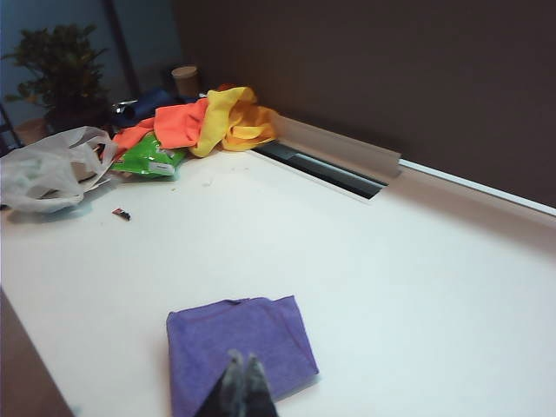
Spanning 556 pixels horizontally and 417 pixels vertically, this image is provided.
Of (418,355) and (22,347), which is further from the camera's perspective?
(22,347)

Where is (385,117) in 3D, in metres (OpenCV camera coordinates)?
(0.200, -0.176, 0.776)

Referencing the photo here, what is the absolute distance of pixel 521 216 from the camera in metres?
0.671

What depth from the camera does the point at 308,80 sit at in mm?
874

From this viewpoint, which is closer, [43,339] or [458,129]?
[43,339]

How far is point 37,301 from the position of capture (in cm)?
63.0

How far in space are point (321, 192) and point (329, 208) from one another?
0.058 metres

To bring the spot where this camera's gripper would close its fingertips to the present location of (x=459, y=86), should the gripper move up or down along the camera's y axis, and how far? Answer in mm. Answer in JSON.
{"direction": "up", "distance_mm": 232}

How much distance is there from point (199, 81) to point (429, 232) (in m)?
0.835

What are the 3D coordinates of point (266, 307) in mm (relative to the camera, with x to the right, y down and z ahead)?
(-24, 140, 554)

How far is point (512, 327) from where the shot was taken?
505 millimetres

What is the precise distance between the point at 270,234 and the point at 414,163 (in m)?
0.327

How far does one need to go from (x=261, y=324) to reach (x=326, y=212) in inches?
10.80

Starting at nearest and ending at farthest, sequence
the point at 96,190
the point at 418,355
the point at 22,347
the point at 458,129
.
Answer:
the point at 418,355 < the point at 22,347 < the point at 458,129 < the point at 96,190

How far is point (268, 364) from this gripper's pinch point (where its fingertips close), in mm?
406

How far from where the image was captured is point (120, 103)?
107.4 cm

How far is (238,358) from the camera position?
1.595 feet

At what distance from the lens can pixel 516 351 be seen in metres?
0.479

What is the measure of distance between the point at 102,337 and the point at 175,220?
0.265 m

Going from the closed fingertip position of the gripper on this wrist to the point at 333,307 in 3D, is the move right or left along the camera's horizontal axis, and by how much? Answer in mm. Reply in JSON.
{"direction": "right", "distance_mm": 80}

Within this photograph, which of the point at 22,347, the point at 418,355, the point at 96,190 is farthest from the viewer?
the point at 96,190

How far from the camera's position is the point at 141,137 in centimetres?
91.8

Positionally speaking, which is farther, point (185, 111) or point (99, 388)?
point (185, 111)

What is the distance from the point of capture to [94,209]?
826 mm

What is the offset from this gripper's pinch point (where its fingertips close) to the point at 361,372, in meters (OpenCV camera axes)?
(0.104, 0.162, 0.382)

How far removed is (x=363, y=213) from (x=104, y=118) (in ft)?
2.217

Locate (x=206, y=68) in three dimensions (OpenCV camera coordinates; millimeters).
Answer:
(-220, -399, 1137)
